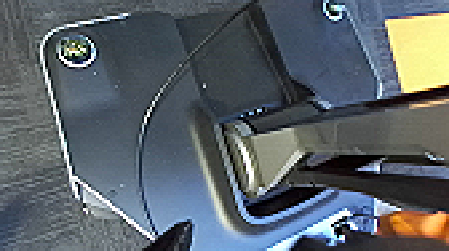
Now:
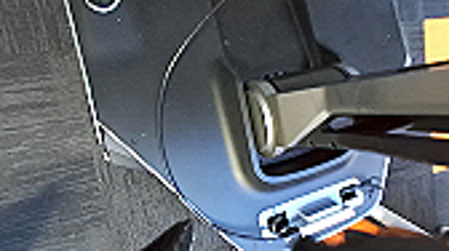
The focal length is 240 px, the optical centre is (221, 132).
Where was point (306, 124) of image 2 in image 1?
[282, 164]
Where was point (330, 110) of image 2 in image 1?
[302, 150]
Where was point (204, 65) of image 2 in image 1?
[181, 110]
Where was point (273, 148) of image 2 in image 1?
[256, 188]
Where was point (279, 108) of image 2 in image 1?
[255, 149]
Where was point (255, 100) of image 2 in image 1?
[233, 142]
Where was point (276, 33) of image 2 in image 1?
[251, 73]
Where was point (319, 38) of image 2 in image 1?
[292, 74]
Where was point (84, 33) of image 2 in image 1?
[59, 89]
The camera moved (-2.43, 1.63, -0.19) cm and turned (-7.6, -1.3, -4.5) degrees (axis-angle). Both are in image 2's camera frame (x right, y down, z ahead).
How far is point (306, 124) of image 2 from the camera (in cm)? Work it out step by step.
In image 1: (282, 164)
Lens distortion: small
Without the rotation = (282, 164) rotated by (7.6, 1.3, 4.5) degrees = (286, 137)
Parallax in x = 286 - 306 = -20 px
Pixels from centre = 286 - 221 = 65 px
Depth = (focal length * move right - pixels from centre * move ahead) / parallax = (240 * (-2.43) - 65 * (-0.19)) / (-20) = (-583.2 - (-12.35)) / (-20) = -570.85 / (-20) = 28.5 cm
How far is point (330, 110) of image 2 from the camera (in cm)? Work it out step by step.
In image 1: (302, 150)
Lens distortion: small
Without the rotation = (302, 150) rotated by (7.6, 1.3, 4.5) degrees = (307, 125)
Parallax in x = 307 - 330 = -23 px
Pixels from centre = 307 - 221 = 86 px
Depth = (focal length * move right - pixels from centre * move ahead) / parallax = (240 * (-2.43) - 86 * (-0.19)) / (-23) = (-583.2 - (-16.34)) / (-23) = -566.86 / (-23) = 24.6 cm
